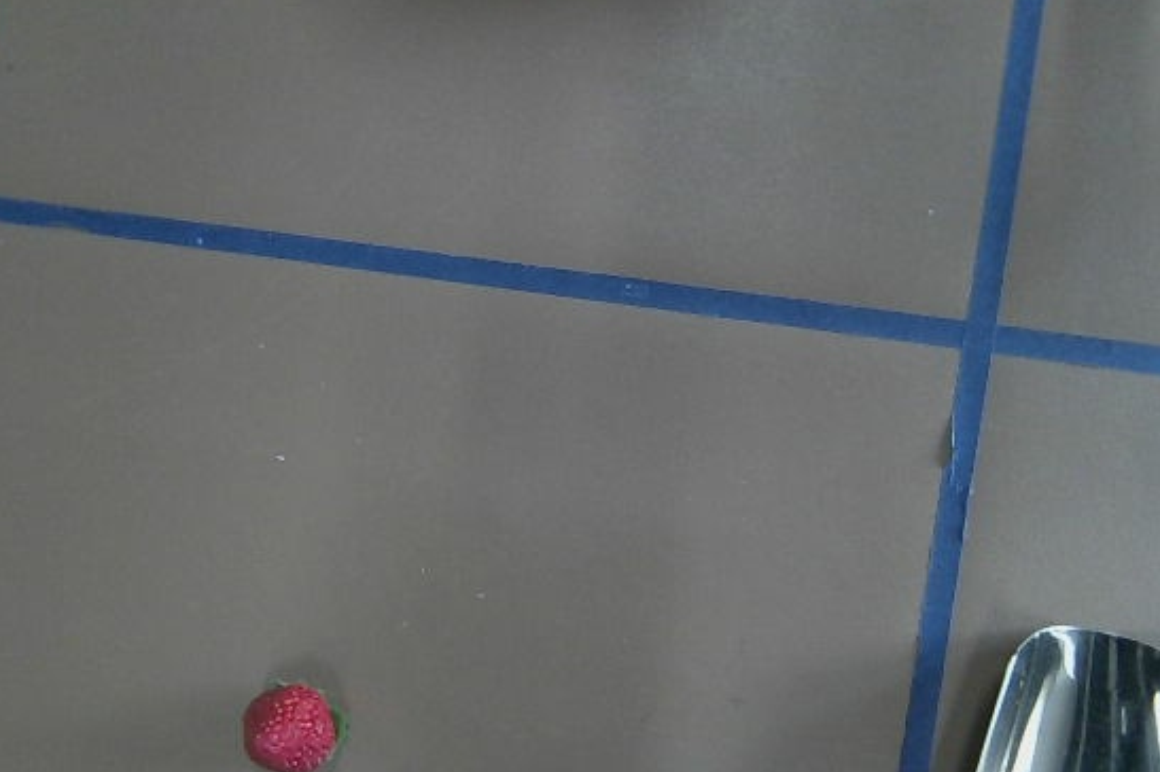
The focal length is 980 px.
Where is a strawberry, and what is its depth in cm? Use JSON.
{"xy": [289, 722], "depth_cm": 33.4}
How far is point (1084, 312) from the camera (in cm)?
33.4
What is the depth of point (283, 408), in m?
0.365
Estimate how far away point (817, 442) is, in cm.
34.2
